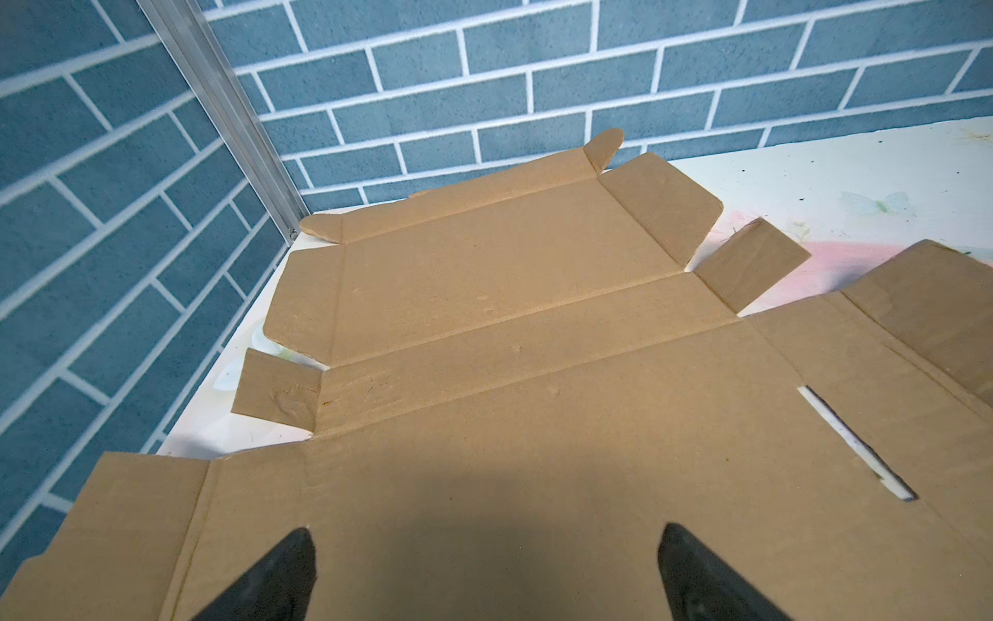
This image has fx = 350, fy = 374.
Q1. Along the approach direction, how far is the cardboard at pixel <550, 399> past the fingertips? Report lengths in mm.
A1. About 109 mm.

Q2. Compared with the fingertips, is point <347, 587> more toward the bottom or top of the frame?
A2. Bottom.

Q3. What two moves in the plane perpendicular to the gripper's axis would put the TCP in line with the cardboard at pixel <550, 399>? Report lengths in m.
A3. Right: 0.042 m, then down: 0.036 m.

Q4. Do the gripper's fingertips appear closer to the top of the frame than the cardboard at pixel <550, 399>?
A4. No.

